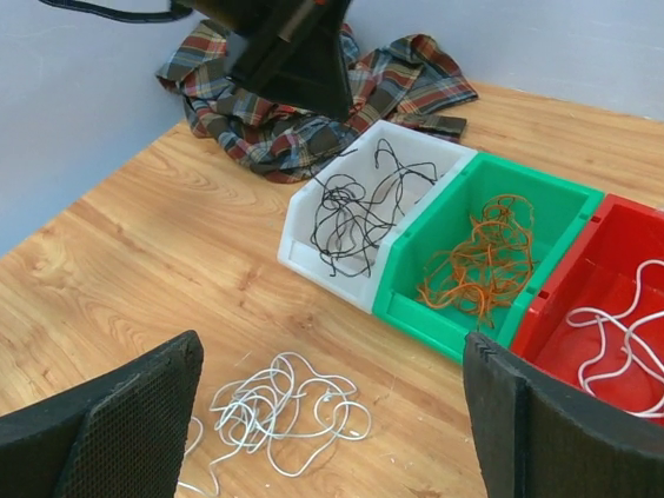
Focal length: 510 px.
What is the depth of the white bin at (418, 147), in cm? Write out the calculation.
Real span ≈ 18.7 cm
Opposite edges: (314, 281), (414, 130)
Span in pixels = √((414 - 314)² + (281 - 130)²) = 181 px
Distance from the camera = focal length · real span / span in pixels = 510 · 18.7 / 181 = 52.7 cm
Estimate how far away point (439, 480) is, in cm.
37.6
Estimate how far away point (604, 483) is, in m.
0.07
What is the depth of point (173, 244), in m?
0.59
